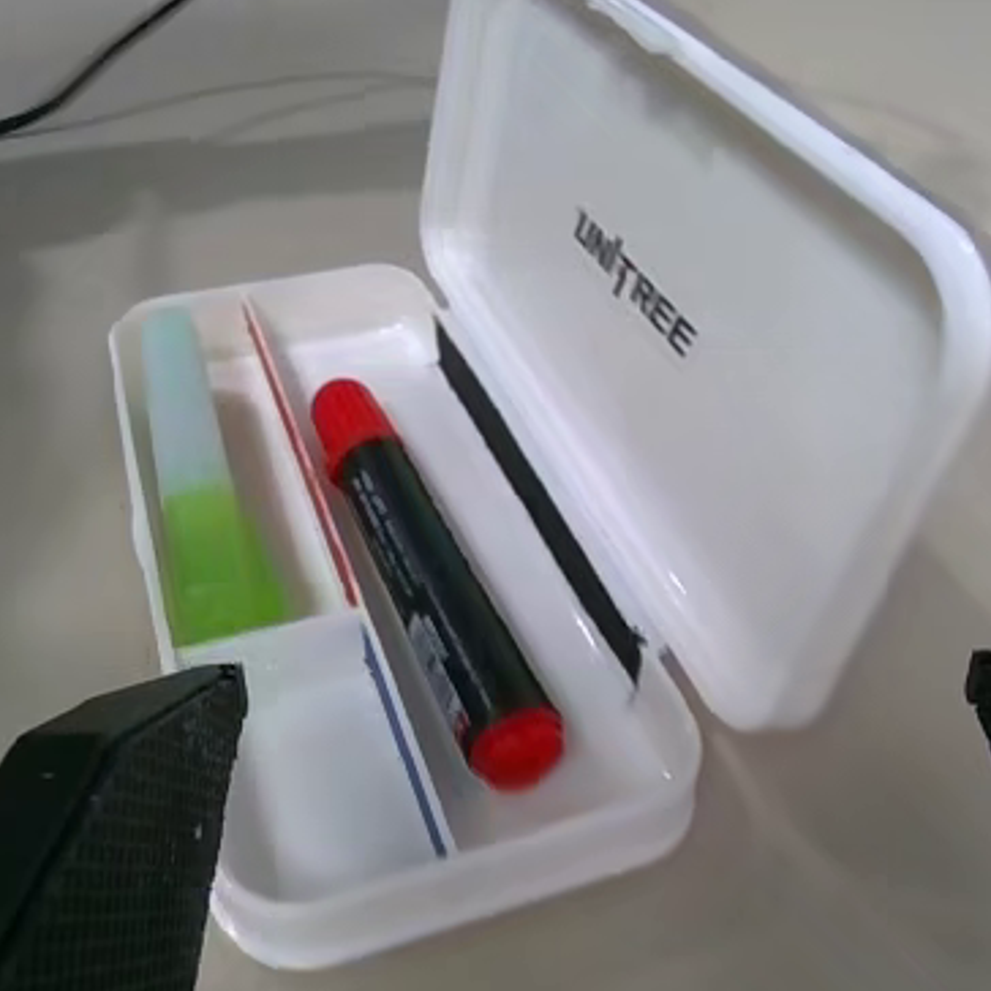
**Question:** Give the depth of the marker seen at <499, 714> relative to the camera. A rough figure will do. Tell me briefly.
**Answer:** Looks like 17 centimetres.

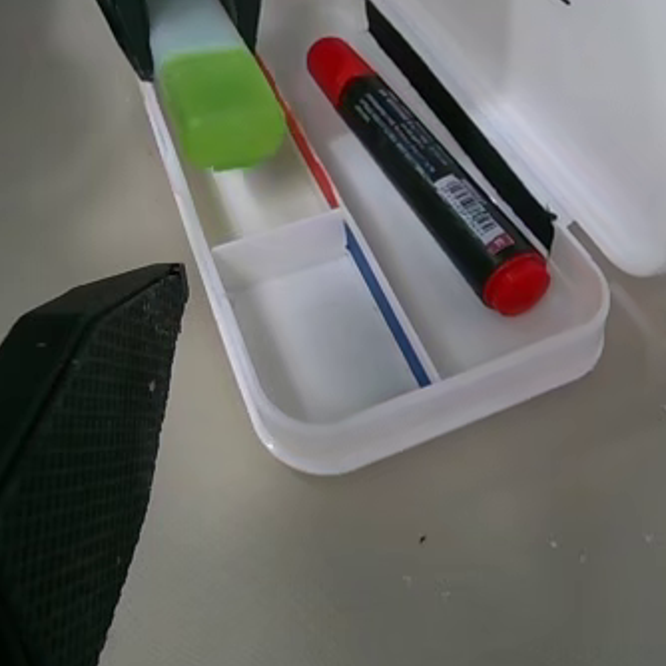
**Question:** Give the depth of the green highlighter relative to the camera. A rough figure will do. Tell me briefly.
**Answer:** Looks like 19 centimetres.

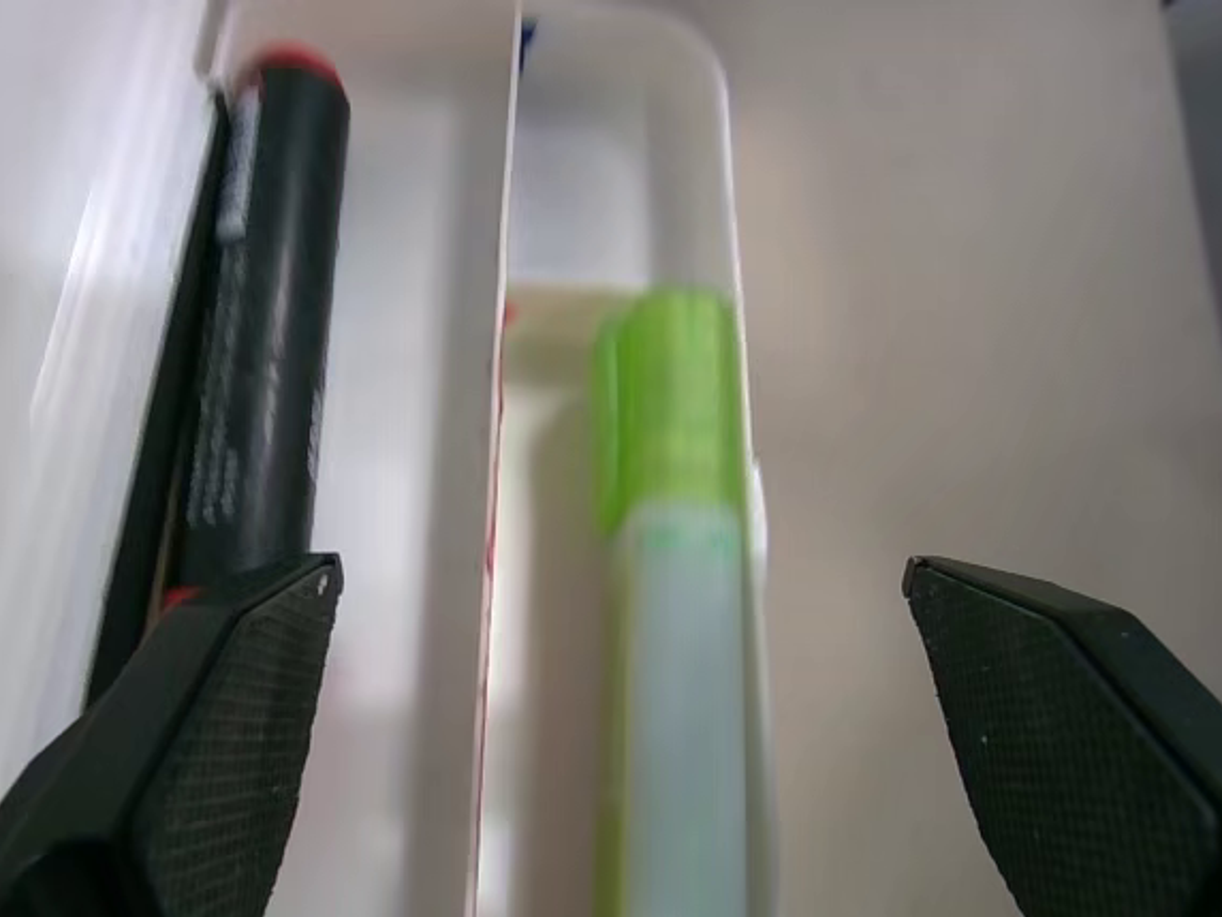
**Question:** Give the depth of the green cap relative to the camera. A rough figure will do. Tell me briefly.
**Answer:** Looks like 14 centimetres.

